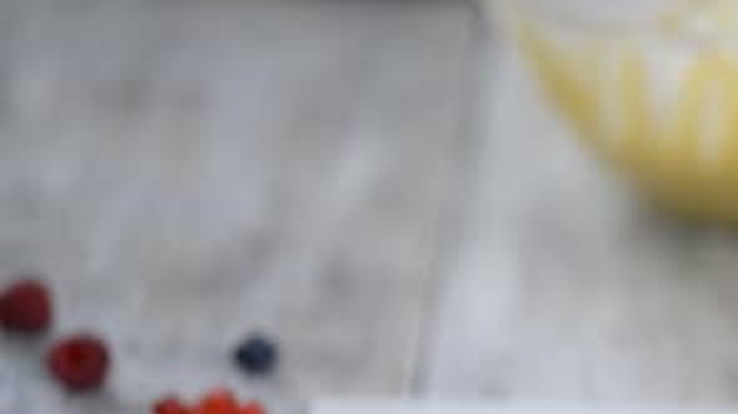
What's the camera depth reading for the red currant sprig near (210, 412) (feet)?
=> 3.3
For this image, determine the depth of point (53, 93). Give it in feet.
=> 4.2
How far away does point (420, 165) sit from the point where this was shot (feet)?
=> 4.0
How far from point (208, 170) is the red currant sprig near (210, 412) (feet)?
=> 0.7
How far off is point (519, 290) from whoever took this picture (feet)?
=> 3.7
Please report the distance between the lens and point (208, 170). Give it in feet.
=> 4.0
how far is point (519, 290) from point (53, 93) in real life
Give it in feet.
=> 0.9
